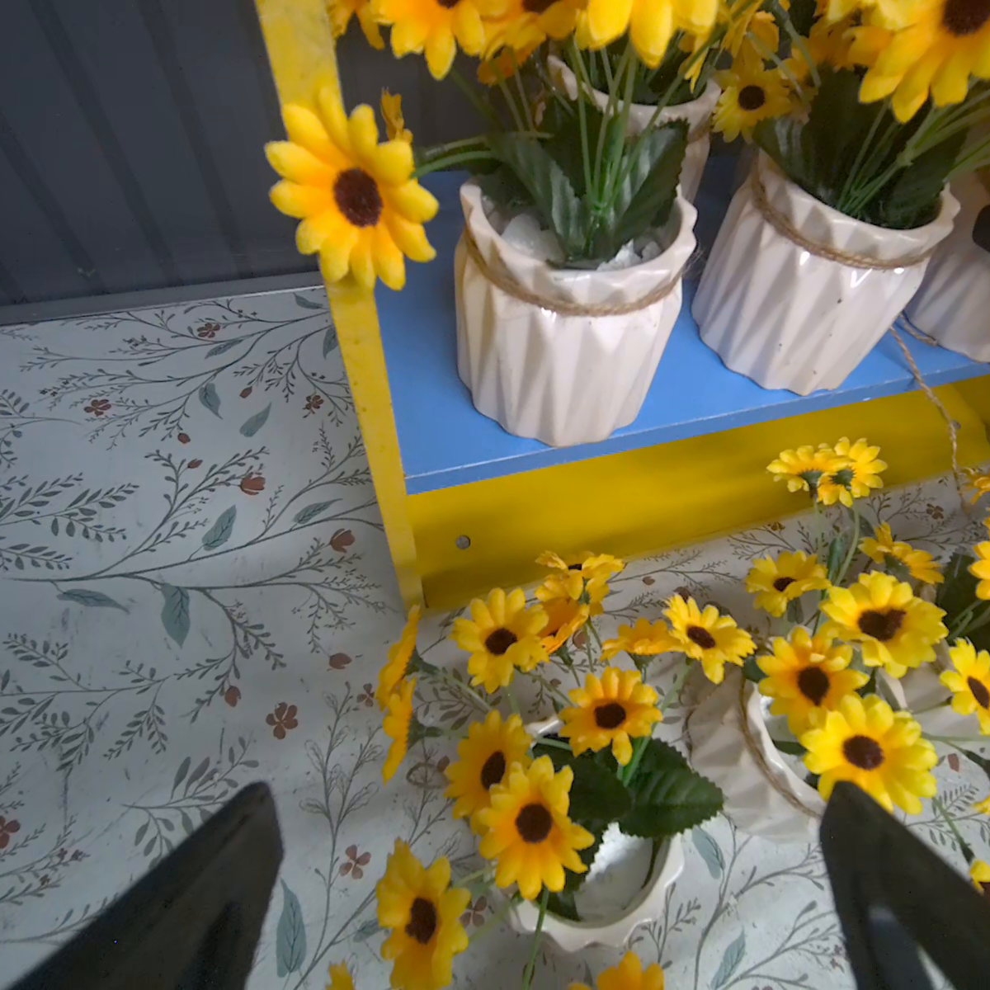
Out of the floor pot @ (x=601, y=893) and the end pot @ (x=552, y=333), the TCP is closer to the end pot.
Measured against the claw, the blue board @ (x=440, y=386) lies left.
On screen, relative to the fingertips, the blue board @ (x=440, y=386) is higher.
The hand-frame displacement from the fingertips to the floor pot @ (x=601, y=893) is 22 mm right, 153 mm down and 73 mm forward.
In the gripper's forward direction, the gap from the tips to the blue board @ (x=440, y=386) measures 179 mm.
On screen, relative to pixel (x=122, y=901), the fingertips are higher.
